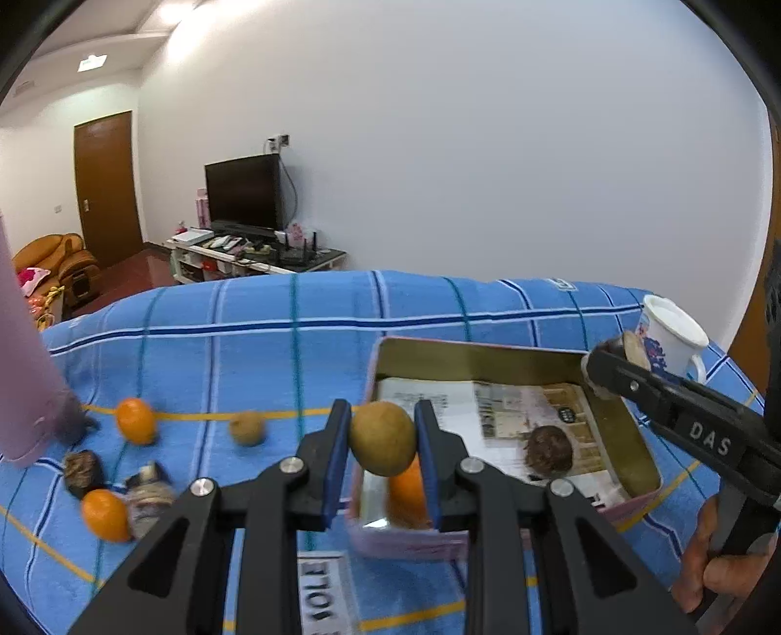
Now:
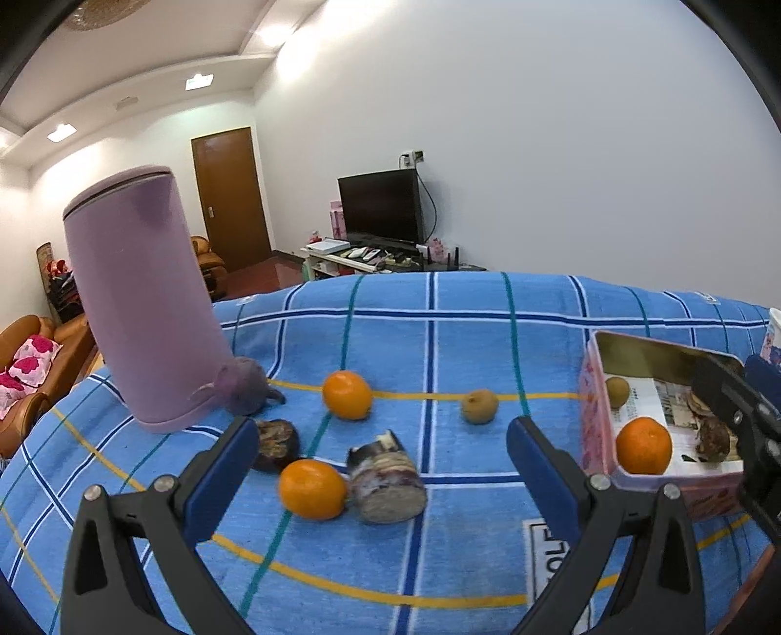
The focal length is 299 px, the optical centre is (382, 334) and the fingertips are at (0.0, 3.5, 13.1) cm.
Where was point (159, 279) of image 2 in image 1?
out of view
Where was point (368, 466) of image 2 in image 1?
[132, 497]
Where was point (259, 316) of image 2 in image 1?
[82, 339]
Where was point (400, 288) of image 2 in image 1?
[190, 302]
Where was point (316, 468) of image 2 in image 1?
[104, 497]
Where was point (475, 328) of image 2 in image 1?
[260, 340]
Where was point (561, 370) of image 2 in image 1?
[353, 379]
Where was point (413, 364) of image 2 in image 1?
[196, 383]
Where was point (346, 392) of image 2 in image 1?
[131, 420]
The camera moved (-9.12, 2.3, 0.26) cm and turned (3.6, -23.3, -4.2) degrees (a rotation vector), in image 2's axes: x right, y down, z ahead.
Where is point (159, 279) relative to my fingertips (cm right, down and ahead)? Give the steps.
In image 1: out of view, so can't triangulate
Estimated depth ≈ 19.0 cm
Right of the camera ≈ -18.0 cm
Down from the camera ≈ -4.4 cm
From the fingertips = (right, down, depth) − fingertips = (-18.0, -4.4, 19.0) − (0.0, 3.5, 13.1) = (-18.0, -7.9, 5.9) cm
Between the fingers? no
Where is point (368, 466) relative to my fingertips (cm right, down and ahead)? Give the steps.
In image 1: (132, 497)
Lens distortion: too large to triangulate
Estimated depth ≈ 14.9 cm
Right of the camera ≈ -0.7 cm
Down from the camera ≈ 7.1 cm
From the fingertips = (right, down, depth) − fingertips = (-0.7, 7.1, 14.9) − (0.0, 3.5, 13.1) = (-0.7, 3.6, 1.8) cm
Between the fingers? no
